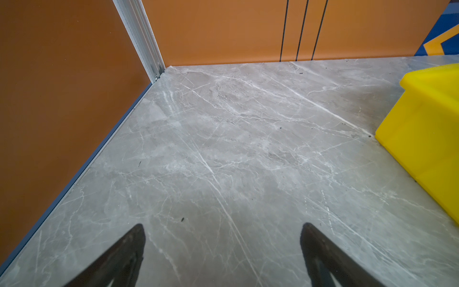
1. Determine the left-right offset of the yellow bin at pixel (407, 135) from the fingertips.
192 mm right.
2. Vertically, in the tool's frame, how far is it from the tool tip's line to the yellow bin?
17 mm up.
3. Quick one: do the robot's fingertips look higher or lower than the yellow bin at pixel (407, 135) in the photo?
Lower.
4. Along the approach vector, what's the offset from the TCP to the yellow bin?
88 mm.
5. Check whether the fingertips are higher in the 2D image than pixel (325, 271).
Yes.
